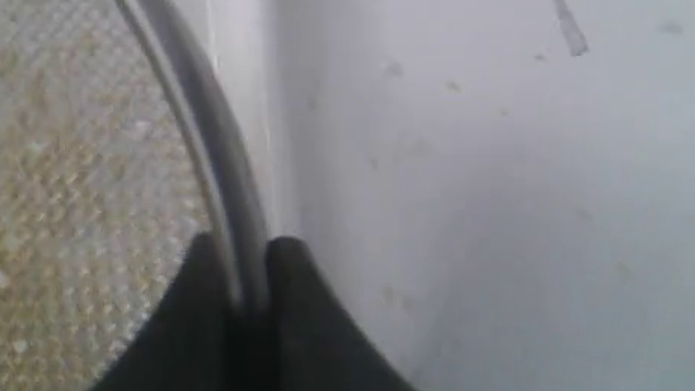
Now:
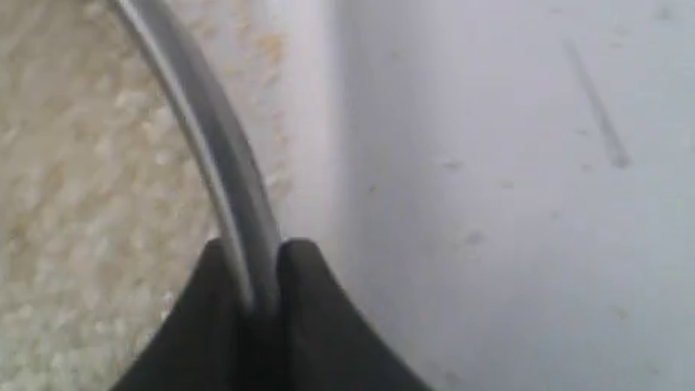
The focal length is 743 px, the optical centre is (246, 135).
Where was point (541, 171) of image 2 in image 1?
[493, 70]
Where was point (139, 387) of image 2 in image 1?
on the gripper
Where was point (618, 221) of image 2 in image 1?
[583, 112]
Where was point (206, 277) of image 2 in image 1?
on the gripper
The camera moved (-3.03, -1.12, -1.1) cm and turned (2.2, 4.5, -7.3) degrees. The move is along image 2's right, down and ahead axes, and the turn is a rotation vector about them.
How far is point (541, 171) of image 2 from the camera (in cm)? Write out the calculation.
Match in image 1: (493, 70)
Lens distortion: small
Corrected for the turn = (493, 70) rotated by (-2.2, -4.5, 7.3) degrees = (434, 127)
Parallax in x = 434 - 541 = -107 px
Pixels from centre = 434 - 246 = 188 px
Depth = (focal length * move right - pixels from centre * move ahead) / parallax = (743 * (-3.03) - 188 * (-1.1)) / (-107) = (-2251.29 - (-206.8)) / (-107) = -2044.49 / (-107) = 19.1 cm
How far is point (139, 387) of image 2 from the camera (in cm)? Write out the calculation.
Match in image 1: it moves with the camera, so can't triangulate
Depth: about 8.2 cm
